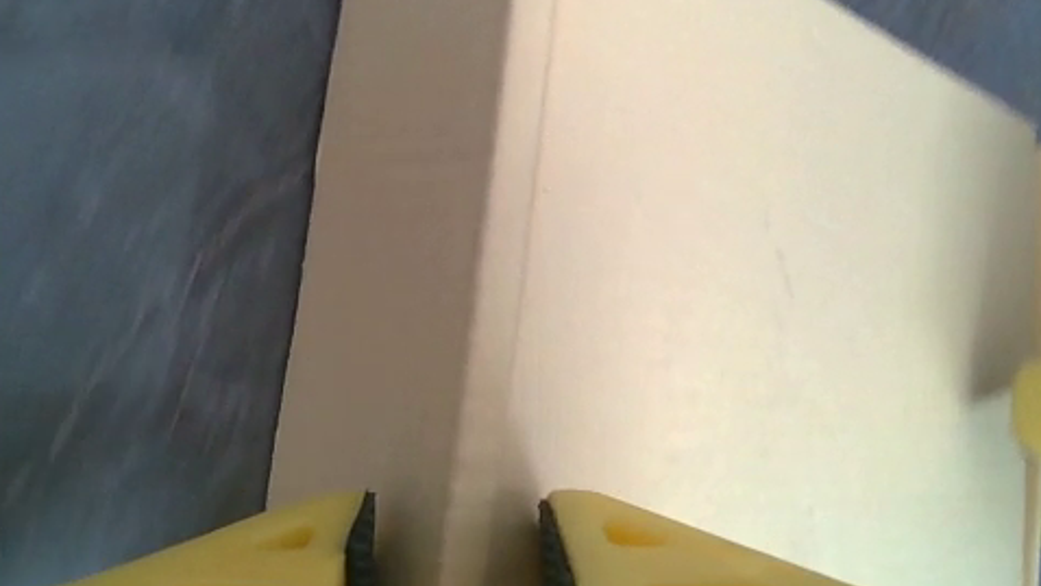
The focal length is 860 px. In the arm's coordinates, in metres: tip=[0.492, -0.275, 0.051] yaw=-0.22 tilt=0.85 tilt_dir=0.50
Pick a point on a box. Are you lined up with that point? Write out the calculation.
Box: pixel (761, 258)
Where the gripper would land, going straight down: (455, 532)
Gap right in the picture ≈ 0.050 m
Gap up in the picture ≈ 0.030 m
Picture right, in the arm's axes = (cos(yaw), sin(yaw)) = (cos(-0.22), sin(-0.22)) = (0.976, -0.218)
Picture up, in the arm's axes = (-sin(yaw), cos(yaw)) = (0.218, 0.976)
Move = gap right · picture right + gap up · picture up = 0.050 · (0.976, -0.218) + 0.030 · (0.218, 0.976) = (0.055, 0.018) m
Target = tip + move = (0.492, -0.275) + (0.055, 0.018) = (0.547, -0.257) m
Length of the move = √(0.055² + 0.018²) = 0.058 m
Lined up (within 0.02 m)? 0.058 ≥ 0.02, so no
